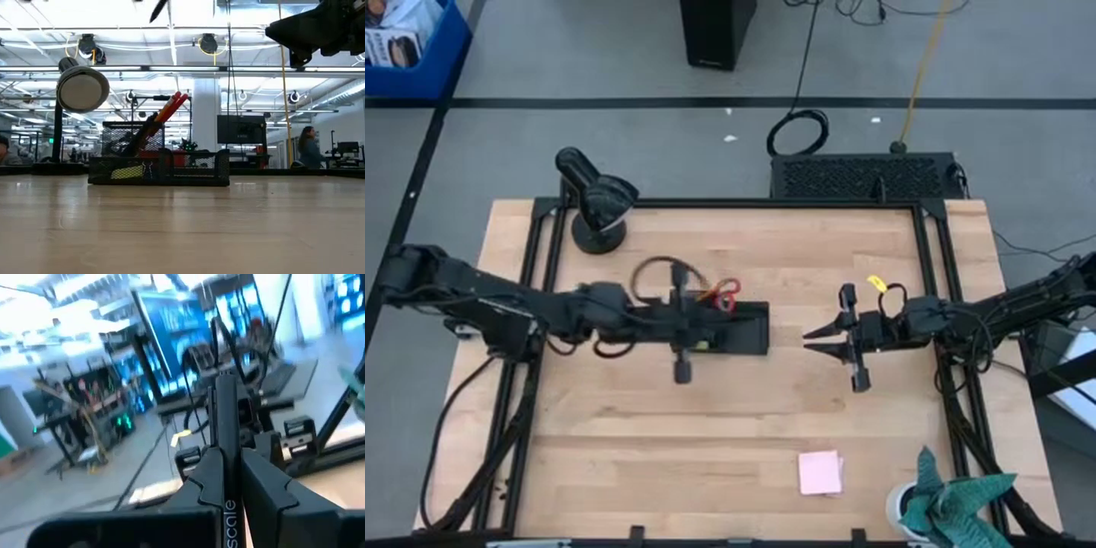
**Question:** From the camera, how far is pixel x=82, y=455, in m? Round it. Just the number.
**Answer:** 4.4

**Question:** Can you tell me which is farther away, the thin black pen at pixel x=224, y=404 or pixel x=71, y=301?
**Answer:** pixel x=71, y=301

**Question:** How far would I have to move to get from the thin black pen at pixel x=224, y=404 to pixel x=72, y=499 in a straight line, in m? Round it. Just the number.
**Answer:** 3.6

**Question:** What distance separates pixel x=72, y=499 from the camera, in m? Round it. Just the number.
**Answer:** 3.2

**Question:** What's the range from the camera to pixel x=69, y=508, in m? Round it. Just the number.
**Answer:** 3.0

**Question:** What is the direct line distance between pixel x=82, y=455 and pixel x=121, y=363, in m? Round it. Just the number.
**Answer:** 1.9

**Question:** Compare pixel x=311, y=300 with pixel x=81, y=336: which one is closer to the camera?
**Answer:** pixel x=311, y=300

